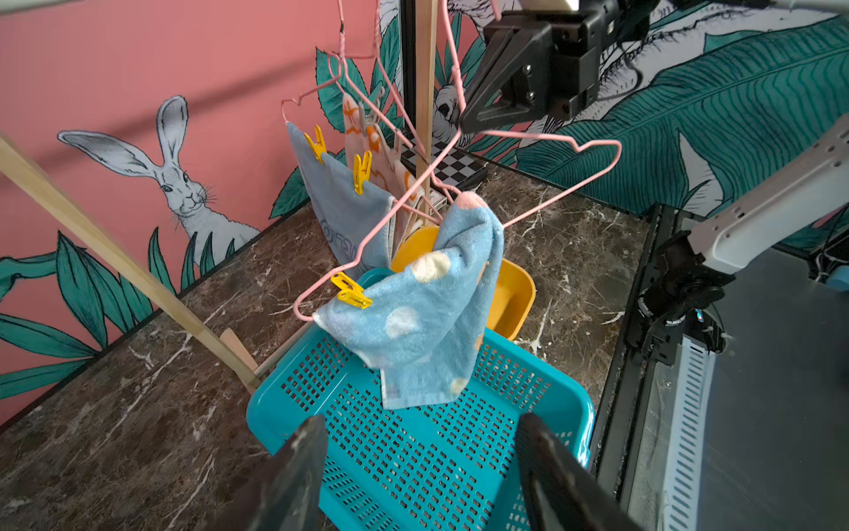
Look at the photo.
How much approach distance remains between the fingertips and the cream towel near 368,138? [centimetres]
42.7
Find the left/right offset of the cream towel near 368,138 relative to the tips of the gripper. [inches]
2.9 left
